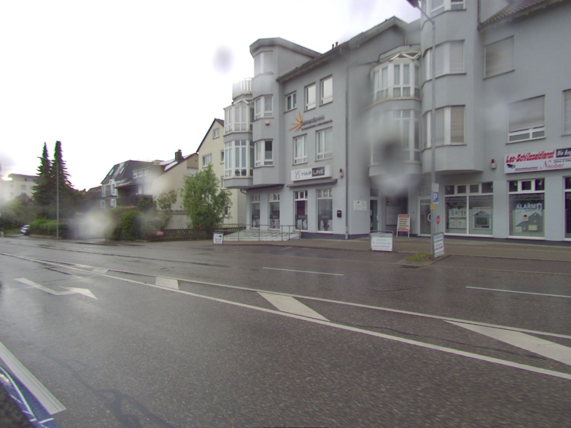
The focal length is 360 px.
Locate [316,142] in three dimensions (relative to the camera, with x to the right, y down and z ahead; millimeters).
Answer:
(1760, -4008, 20341)

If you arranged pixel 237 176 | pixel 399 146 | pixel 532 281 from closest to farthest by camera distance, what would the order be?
pixel 532 281
pixel 399 146
pixel 237 176

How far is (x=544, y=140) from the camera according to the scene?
45.3 feet

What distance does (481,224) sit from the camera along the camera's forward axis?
16.2 metres

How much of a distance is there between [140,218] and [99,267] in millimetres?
17742

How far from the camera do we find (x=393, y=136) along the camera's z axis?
666 inches

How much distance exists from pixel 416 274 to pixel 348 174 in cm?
965

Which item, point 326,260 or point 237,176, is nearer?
point 326,260

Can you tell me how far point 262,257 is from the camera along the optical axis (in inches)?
594

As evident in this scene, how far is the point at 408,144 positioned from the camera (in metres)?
17.1

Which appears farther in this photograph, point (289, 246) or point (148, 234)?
point (148, 234)

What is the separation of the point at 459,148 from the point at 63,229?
1622 inches

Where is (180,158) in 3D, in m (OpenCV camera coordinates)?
(-14.90, -7.76, 51.39)

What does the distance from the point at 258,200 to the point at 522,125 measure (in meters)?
16.3

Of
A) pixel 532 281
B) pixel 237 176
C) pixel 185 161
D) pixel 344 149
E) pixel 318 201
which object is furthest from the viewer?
pixel 185 161

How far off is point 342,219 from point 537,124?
30.7ft

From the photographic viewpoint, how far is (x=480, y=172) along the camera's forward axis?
15.8 metres

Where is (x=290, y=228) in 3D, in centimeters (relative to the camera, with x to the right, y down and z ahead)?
(33, 90, 2225)

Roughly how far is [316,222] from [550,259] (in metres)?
11.6

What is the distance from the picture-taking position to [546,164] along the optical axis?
535 inches

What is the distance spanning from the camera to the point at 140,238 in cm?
2970

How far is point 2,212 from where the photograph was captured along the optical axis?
238ft

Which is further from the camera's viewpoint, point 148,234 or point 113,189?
point 113,189
